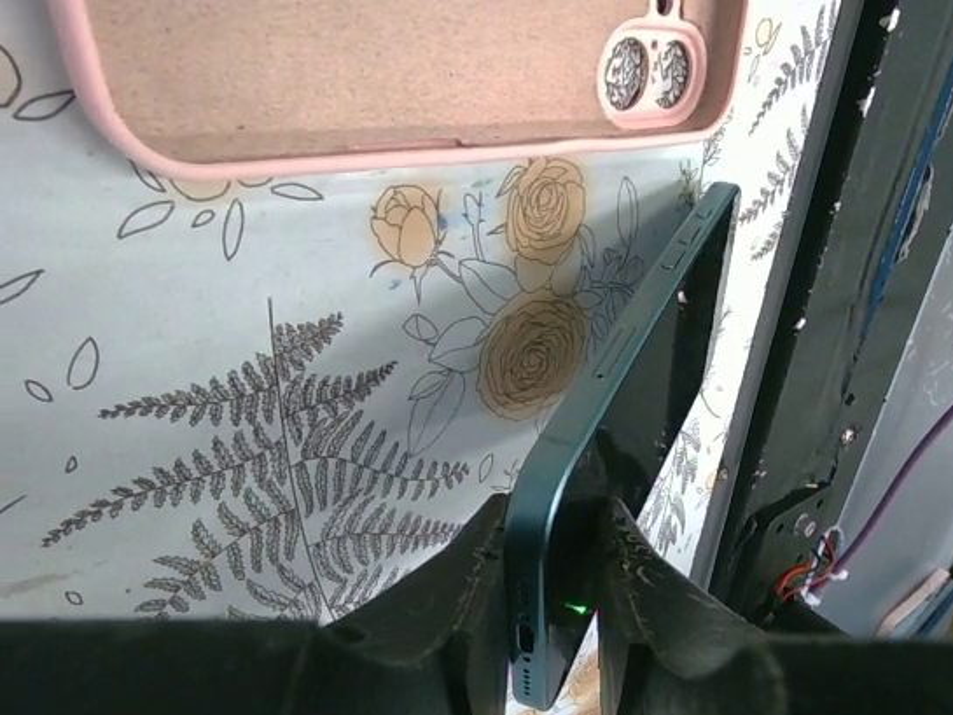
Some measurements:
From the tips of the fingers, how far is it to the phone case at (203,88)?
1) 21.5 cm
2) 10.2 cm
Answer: 2
